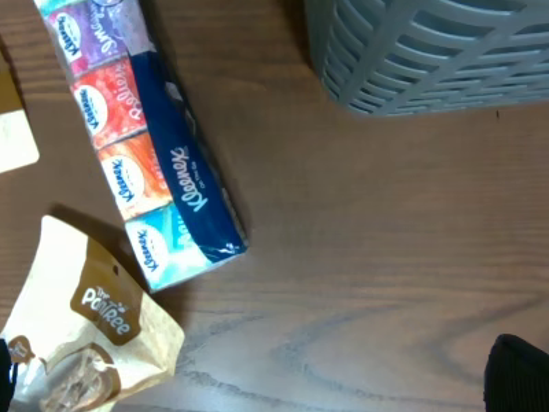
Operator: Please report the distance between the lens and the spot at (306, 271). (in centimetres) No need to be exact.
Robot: Around 36cm
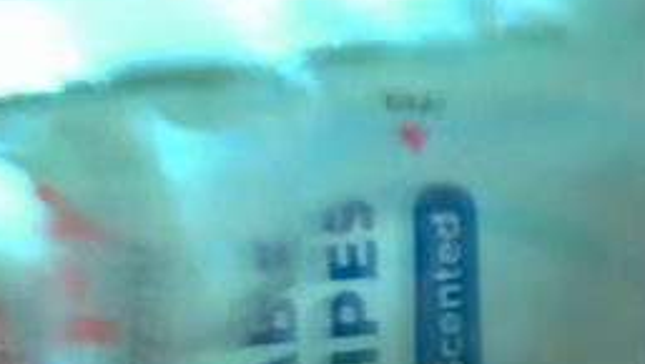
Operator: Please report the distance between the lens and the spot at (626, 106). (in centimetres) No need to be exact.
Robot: Around 7cm
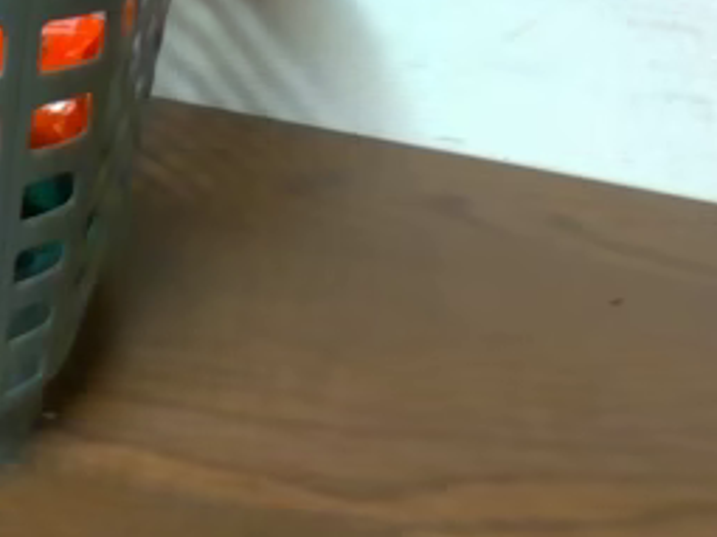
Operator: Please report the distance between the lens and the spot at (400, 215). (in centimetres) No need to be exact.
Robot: Around 54cm
